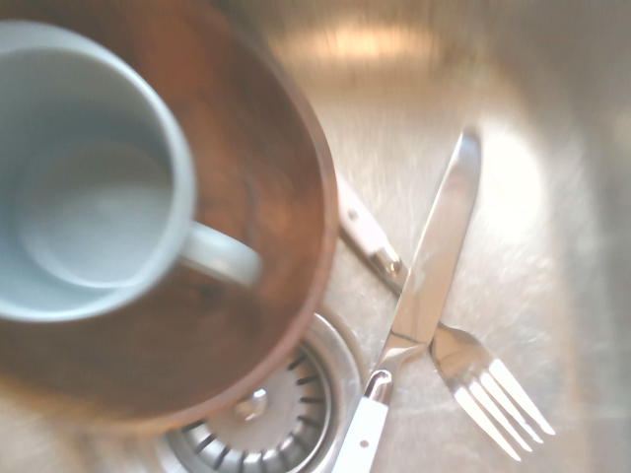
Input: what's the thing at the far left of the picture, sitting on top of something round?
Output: a pale blue-grey mug
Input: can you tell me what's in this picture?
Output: a metal sink seen from above, with a light blue mug in a brown wooden bowl, a drain strainer, and a knife crossed over a fork.
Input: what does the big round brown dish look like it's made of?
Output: wood
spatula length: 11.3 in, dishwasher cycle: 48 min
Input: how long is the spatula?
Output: the spatula is 11.3 in long.
Input: I'd like the distance from the camera to the slotted drain at pixel (267,424). (in meters) Answer in JSON.
Output: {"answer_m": 0.302}
